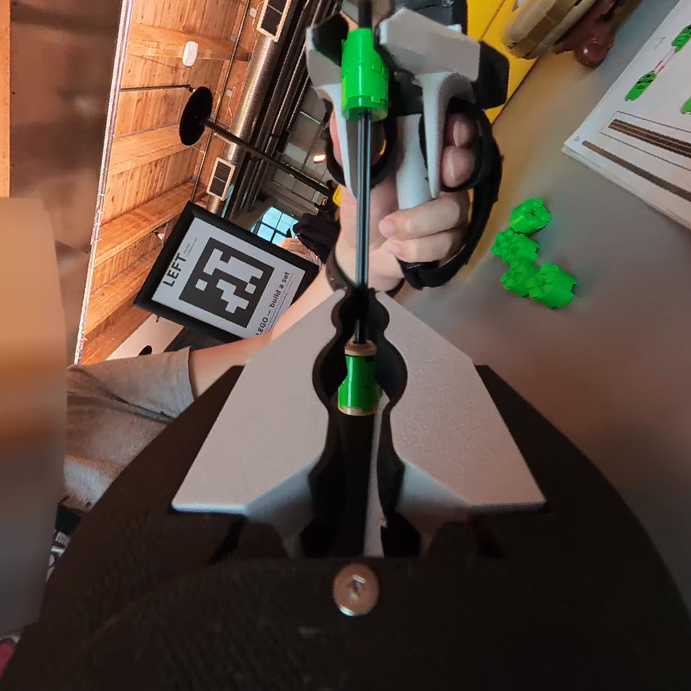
### How far does the camera sit from the spot at pixel <343, 519>?
A) 0.230 metres
B) 0.485 metres
C) 1.025 metres
A)

### Range to the spot at pixel <90, 242>?
A) 12.150 metres
B) 3.209 metres
C) 5.002 metres
D) 7.795 metres
B)

### Of the spot at pixel <227, 677> and the spot at pixel <308, 408>, which has the smaller depth?
A) the spot at pixel <227, 677>
B) the spot at pixel <308, 408>
A)

### Give me the depth of the spot at pixel <193, 44>.
A) 4.324 metres
B) 2.214 metres
A)

### distance camera the spot at pixel <113, 104>
A) 1.256 metres
B) 2.576 metres
B)

### Report the point-to-point distance between the spot at pixel <343, 519> and the spot at pixel <90, 242>.
A) 1.253 metres
B) 2.171 metres
C) 6.521 metres
D) 3.763 metres
D)

### Estimate, in the real 3D scene, the distance from the spot at pixel <193, 44> to the spot at pixel <113, 104>.
A) 2.558 metres
B) 1.468 metres
C) 0.843 metres
D) 0.484 metres
A)

